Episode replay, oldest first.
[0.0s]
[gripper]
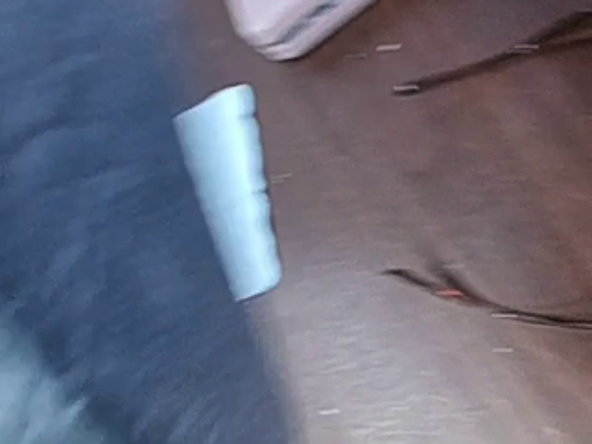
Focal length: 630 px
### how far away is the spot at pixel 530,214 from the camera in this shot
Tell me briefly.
Depth: 265 millimeters.

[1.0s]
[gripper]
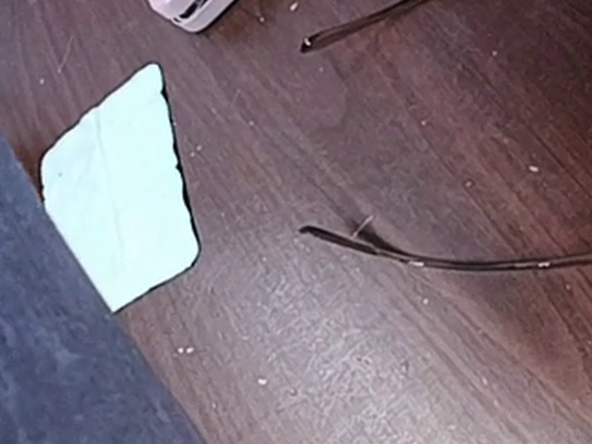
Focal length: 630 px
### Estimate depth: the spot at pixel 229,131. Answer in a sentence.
The depth is 335 millimeters.

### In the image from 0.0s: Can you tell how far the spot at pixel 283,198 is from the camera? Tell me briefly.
Depth: 351 millimeters.

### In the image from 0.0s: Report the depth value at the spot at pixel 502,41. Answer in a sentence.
I'd say 290 millimeters.

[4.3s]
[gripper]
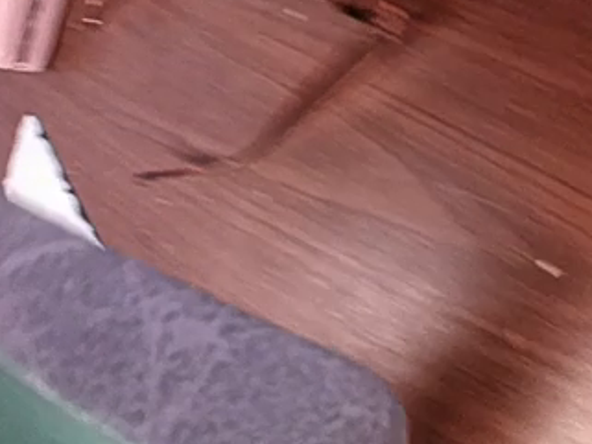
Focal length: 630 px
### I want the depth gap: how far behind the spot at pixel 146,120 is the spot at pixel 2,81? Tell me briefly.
135 millimeters behind.

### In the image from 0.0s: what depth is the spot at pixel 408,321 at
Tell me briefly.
About 289 millimeters from the camera.

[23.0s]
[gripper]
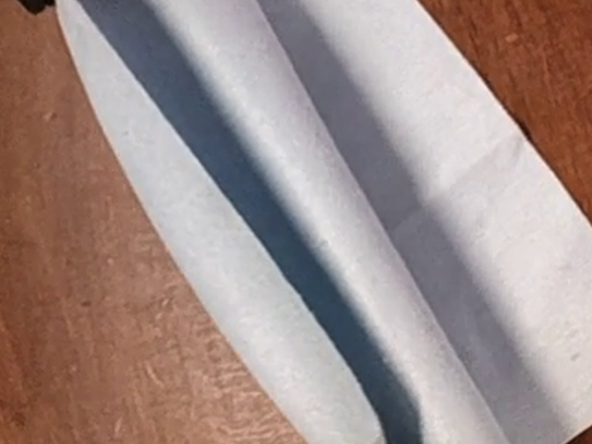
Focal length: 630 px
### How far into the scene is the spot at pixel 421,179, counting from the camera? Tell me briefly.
Depth: 119 millimeters.

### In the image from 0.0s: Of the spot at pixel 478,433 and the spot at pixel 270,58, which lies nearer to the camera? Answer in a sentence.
The spot at pixel 478,433 is closest.

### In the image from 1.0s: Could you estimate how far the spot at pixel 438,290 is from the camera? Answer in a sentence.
I'd say 256 millimeters.

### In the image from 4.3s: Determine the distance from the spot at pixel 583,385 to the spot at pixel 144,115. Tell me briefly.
Looks like 229 millimeters.

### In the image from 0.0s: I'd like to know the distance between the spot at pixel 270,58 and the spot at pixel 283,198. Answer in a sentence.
The distance is about 95 millimeters.

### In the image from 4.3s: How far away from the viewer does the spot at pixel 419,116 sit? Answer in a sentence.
That's 194 millimeters.

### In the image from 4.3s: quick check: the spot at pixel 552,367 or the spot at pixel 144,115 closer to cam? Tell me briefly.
the spot at pixel 552,367

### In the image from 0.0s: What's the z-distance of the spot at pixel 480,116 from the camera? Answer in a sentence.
It's about 289 millimeters away.

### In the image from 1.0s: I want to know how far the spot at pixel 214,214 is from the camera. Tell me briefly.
Somewhere near 332 millimeters.

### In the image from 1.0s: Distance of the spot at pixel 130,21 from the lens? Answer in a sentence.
It's about 408 millimeters away.

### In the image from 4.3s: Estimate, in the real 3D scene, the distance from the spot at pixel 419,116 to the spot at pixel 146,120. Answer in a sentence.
My estimate is 153 millimeters.

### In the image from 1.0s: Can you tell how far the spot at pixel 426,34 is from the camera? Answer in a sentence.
I'd estimate 275 millimeters.

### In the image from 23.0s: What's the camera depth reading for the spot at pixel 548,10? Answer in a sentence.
I'd say 113 millimeters.

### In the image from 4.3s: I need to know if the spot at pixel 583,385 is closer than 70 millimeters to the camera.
No.

